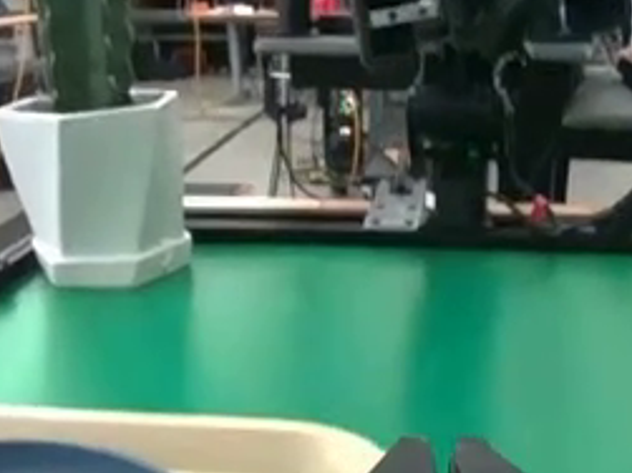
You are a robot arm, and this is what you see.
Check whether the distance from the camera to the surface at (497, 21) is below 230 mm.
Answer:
Nope.
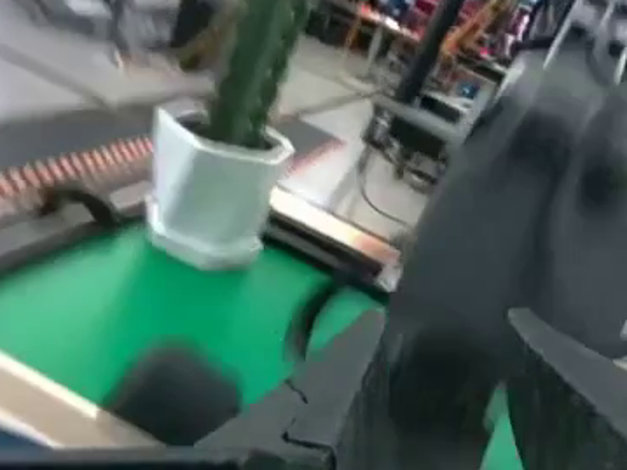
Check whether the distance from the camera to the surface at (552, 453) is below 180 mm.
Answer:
Yep.
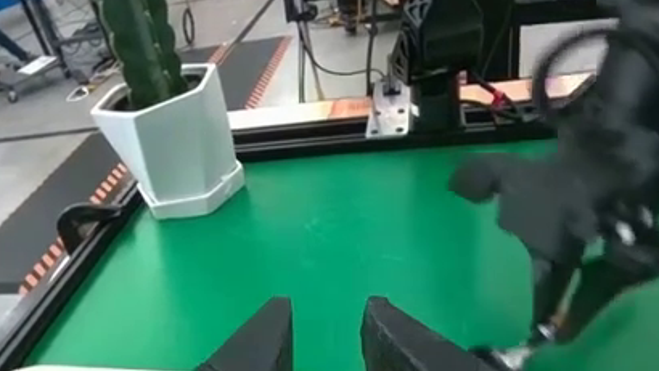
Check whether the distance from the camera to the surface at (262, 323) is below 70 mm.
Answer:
Nope.
